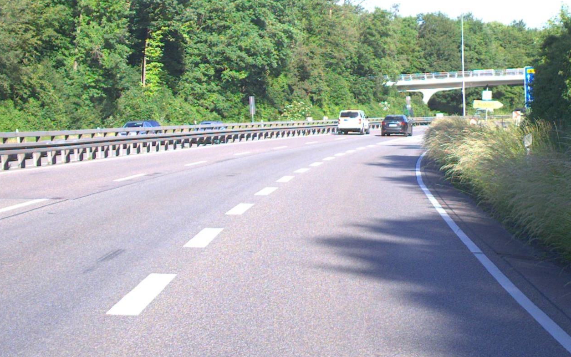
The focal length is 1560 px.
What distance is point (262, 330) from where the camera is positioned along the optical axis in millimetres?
11298

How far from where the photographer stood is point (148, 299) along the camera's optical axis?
13.0m

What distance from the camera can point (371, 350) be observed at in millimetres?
10432

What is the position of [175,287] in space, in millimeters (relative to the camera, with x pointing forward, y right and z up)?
(13959, -974, -962)

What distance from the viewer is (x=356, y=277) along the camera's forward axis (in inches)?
592

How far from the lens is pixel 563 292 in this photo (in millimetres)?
13923

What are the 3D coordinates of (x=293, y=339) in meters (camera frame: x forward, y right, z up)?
(10.86, 0.06, -1.11)

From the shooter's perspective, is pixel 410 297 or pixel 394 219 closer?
pixel 410 297

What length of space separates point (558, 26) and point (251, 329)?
58002 millimetres

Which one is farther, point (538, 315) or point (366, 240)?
point (366, 240)

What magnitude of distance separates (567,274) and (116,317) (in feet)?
18.7

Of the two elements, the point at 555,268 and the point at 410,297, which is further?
the point at 555,268

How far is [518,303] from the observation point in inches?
516

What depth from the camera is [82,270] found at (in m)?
15.4

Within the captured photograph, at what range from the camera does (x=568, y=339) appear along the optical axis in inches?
432

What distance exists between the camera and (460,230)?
69.3 ft

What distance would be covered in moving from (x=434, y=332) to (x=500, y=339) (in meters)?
0.50

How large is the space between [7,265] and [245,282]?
9.31ft

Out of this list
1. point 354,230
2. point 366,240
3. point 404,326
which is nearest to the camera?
point 404,326

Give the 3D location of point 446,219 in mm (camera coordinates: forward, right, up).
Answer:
(23583, 2436, -619)

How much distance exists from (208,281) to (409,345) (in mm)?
4101

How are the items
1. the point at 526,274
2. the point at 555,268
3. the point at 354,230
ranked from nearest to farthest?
the point at 526,274, the point at 555,268, the point at 354,230

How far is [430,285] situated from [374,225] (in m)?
7.58
